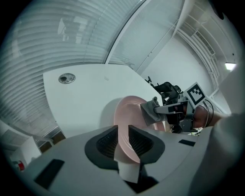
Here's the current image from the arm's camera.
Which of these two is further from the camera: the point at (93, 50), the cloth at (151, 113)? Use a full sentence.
Of the point at (93, 50) and the cloth at (151, 113), the camera is farther from the point at (93, 50).
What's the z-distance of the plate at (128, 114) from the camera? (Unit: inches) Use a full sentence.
The estimated depth of the plate at (128, 114) from the camera is 8.2 inches.
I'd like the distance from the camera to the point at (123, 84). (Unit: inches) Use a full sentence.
From the viewpoint of this photo, the point at (123, 84) is 13.1 inches away.
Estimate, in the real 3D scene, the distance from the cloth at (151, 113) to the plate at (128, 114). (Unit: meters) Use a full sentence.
Between the cloth at (151, 113) and the plate at (128, 114), the distance is 0.095 meters.
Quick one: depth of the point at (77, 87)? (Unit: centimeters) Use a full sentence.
The point at (77, 87) has a depth from the camera of 17.2 centimeters.
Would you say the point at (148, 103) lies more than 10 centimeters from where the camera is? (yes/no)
Yes.
